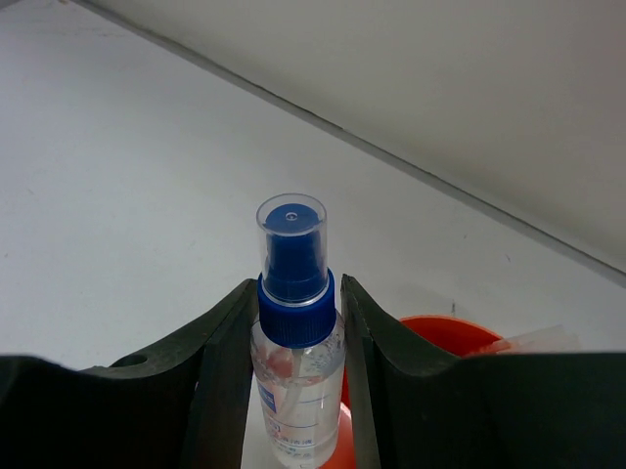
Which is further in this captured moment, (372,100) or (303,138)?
(303,138)

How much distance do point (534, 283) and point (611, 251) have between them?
0.092 metres

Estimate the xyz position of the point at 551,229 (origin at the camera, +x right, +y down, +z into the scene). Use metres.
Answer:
(0.247, -0.008, 0.401)

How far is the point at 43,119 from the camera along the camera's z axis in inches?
19.02

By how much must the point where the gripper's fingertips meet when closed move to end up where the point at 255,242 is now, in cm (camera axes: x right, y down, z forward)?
(-5.4, -1.4, 23.5)

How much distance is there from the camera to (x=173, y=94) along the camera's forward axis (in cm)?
51.1

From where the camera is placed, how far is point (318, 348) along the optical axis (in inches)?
4.80

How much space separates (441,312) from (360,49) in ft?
0.897

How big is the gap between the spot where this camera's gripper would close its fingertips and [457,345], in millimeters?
145

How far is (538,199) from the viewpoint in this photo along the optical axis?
38.7 centimetres

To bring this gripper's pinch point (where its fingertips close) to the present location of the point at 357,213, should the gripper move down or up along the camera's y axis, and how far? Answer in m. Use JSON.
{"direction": "up", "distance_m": 0.044}

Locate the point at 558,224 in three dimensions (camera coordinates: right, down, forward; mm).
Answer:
(250, -13, 393)

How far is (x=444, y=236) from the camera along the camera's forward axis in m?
0.389

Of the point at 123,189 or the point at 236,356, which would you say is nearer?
the point at 236,356

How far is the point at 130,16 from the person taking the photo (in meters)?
0.621

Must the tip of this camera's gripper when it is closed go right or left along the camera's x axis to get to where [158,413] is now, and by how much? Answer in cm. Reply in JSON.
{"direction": "left", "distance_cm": 1.7}

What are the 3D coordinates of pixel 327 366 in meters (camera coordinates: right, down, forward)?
(0.004, 0.043, 0.128)

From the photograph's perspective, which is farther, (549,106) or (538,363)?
(549,106)

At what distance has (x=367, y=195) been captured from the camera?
41.8 cm

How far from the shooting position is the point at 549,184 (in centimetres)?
36.7

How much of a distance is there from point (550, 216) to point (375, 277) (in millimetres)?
196

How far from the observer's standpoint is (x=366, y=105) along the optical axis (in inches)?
17.47

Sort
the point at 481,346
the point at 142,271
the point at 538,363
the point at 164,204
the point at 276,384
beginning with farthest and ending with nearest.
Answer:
the point at 164,204
the point at 142,271
the point at 481,346
the point at 276,384
the point at 538,363

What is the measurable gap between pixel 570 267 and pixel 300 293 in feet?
1.180

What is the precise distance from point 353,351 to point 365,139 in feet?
1.334

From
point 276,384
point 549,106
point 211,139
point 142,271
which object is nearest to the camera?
point 276,384

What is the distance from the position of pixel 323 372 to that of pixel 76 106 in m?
0.528
